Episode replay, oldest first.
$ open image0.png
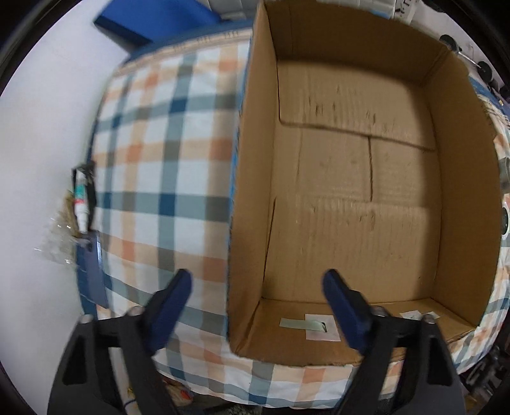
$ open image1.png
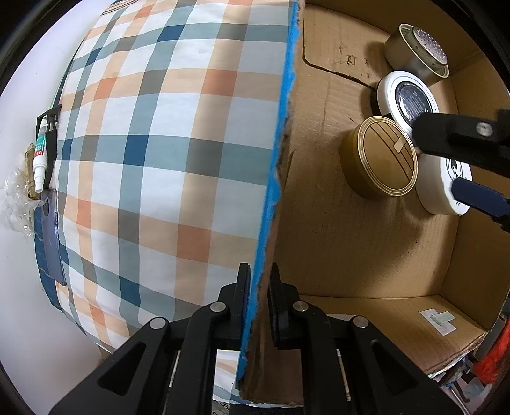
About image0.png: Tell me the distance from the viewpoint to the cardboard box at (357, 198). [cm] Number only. 20.7
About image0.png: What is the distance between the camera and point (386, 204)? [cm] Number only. 19.9
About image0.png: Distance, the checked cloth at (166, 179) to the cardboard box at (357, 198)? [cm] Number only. 25.3
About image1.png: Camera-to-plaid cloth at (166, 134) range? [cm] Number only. 15.3
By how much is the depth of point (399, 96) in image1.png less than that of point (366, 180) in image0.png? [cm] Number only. 9.4
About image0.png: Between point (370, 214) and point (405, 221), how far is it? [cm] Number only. 5.3
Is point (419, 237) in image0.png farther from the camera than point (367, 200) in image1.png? Yes
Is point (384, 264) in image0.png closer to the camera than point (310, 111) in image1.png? No
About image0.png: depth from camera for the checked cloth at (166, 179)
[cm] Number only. 25.4
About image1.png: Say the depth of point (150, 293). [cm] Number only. 17.1
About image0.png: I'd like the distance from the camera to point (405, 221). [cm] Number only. 19.3
